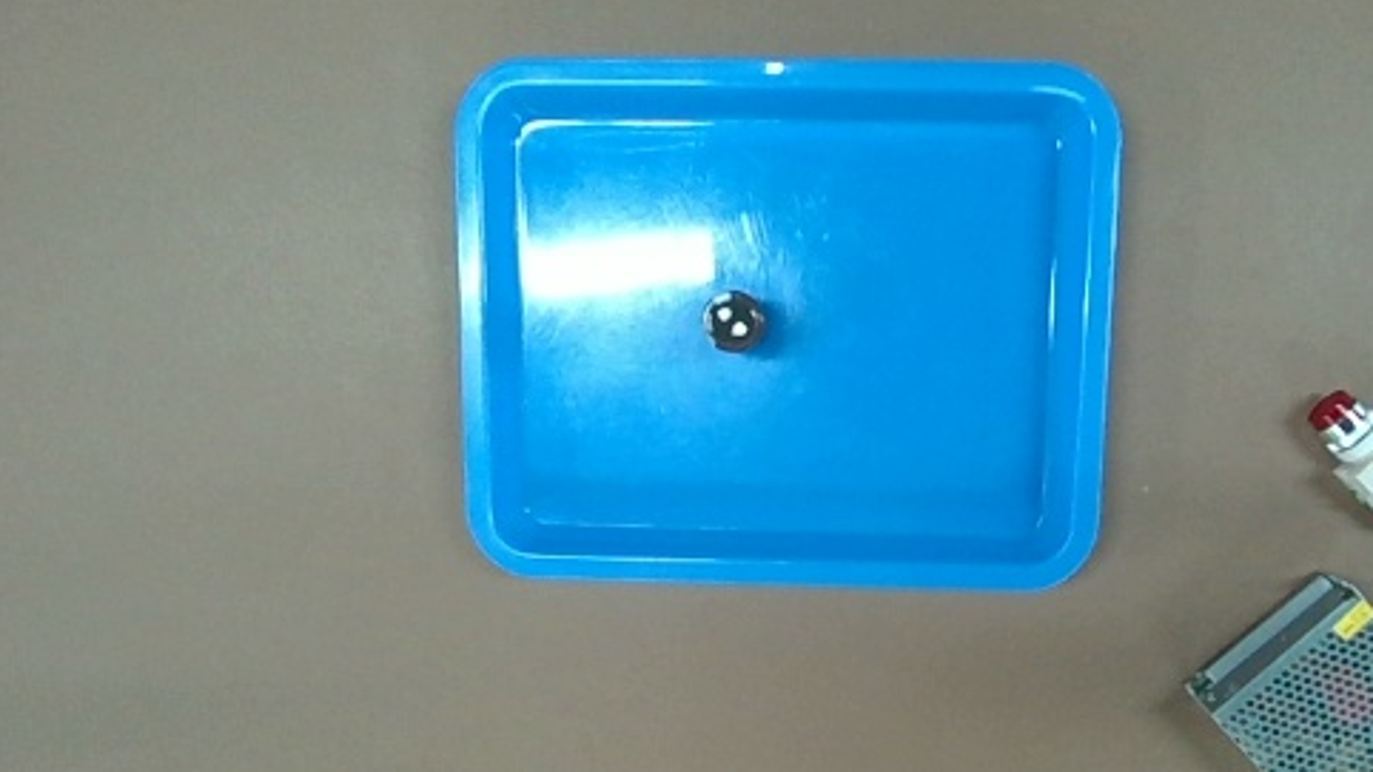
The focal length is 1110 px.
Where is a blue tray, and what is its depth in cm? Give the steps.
Location: (910, 215)
Edge pixels: (462, 317), (1108, 328)
Size in pixels = sqrt((1108 - 462)**2 + (328 - 317)**2) = 646 px
Physical size ~ 33.5 cm
Depth = focal length * physical size / size in pixels = 1110 * 33.5 / 646 = 57.6 cm
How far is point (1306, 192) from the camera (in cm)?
57.5
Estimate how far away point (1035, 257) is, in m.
0.585
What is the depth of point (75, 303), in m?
0.602
